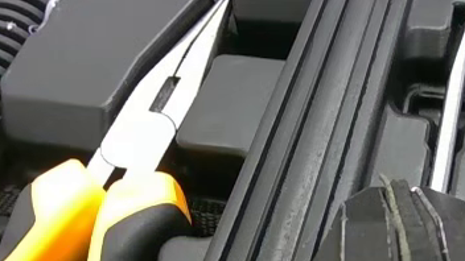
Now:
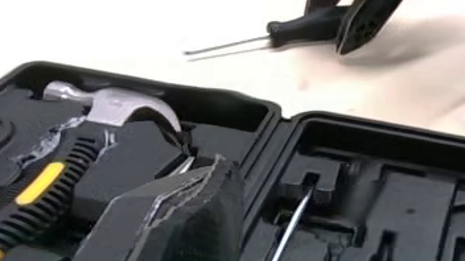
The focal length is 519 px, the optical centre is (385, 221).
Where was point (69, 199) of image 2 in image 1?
out of view
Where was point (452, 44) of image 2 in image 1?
out of view
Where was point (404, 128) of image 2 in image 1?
out of view
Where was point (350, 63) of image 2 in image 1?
out of view
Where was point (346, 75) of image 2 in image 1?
out of view
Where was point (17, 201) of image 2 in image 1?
out of view
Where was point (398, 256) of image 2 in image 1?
out of view
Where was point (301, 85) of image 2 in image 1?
out of view
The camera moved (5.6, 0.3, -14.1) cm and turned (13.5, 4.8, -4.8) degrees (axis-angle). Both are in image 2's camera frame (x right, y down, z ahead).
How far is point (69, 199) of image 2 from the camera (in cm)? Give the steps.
Same point in image 1: out of view, so can't triangulate
Depth by eye ≈ 27.2 cm
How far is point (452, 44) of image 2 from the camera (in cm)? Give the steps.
Same point in image 1: out of view, so can't triangulate
Depth by eye ≈ 48.7 cm
